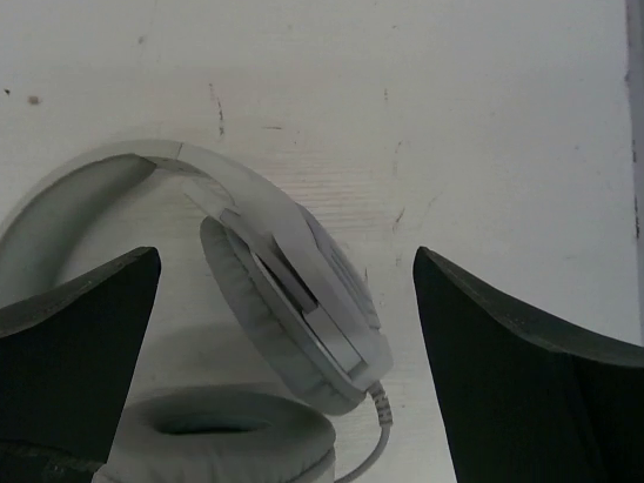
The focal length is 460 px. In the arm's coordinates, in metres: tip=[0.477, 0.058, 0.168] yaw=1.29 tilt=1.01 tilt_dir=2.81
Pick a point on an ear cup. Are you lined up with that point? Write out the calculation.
Ear cup: pixel (282, 284)
Where the gripper would land, going straight down: (281, 259)
Gap right in the picture ≈ 0.001 m
Gap up in the picture ≈ -0.010 m
Picture right, in the arm's axes = (cos(yaw), sin(yaw)) = (cos(1.29), sin(1.29)) = (0.277, 0.961)
Picture up, in the arm's axes = (-sin(yaw), cos(yaw)) = (-0.961, 0.277)
Move = gap right × picture right + gap up × picture up = 0.001 × (0.277, 0.961) + (-0.010) × (-0.961, 0.277) = (0.010, -0.002) m
Target = tip + move = (0.477, 0.058) + (0.010, -0.002) = (0.487, 0.056) m
Distance to move = √(0.010² + (-0.002)²) = 0.010 m
Lined up (within 0.02 m)? 0.010 < 0.02, so yes
